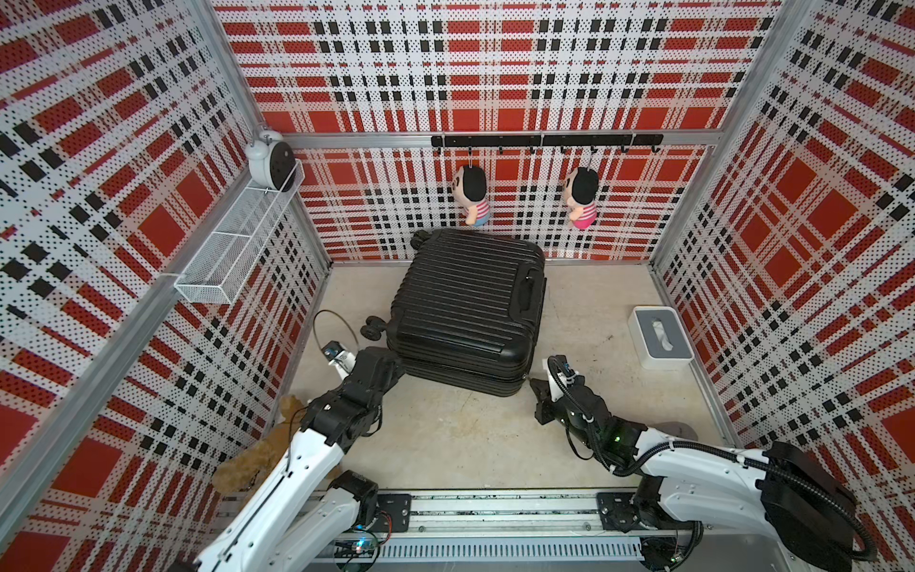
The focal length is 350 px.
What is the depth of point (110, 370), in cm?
50.9
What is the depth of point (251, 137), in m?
0.89
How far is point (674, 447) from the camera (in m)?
0.55
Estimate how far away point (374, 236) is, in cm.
120.6
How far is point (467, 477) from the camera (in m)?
0.81
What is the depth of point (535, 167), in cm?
101.7
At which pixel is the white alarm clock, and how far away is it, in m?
(272, 160), 0.794 m
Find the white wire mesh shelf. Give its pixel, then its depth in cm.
(221, 268), 70.5 cm
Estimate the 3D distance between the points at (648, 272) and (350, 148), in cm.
103.3
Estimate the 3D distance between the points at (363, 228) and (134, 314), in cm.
68.1
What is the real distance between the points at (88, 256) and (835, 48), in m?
1.31
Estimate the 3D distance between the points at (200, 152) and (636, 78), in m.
0.98
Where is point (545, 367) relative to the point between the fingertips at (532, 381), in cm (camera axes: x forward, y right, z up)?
-7.6, 1.7, 5.0
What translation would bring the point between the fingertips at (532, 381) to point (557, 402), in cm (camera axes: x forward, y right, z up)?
-10.5, 3.6, -1.8
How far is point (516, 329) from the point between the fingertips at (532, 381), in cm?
13.1
